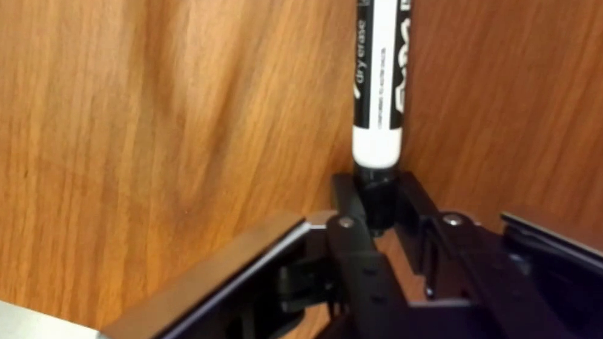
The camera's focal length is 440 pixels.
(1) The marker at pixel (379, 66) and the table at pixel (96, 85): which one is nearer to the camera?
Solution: The marker.
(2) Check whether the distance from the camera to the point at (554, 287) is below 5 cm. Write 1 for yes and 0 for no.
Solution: 0
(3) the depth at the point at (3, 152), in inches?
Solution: Approx. 7.4 in.
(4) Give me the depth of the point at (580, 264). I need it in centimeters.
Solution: Approx. 10.9 cm.
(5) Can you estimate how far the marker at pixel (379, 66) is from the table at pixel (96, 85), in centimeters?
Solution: Approx. 10.9 cm.
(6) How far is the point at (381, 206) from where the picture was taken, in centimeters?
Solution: Approx. 14.1 cm.
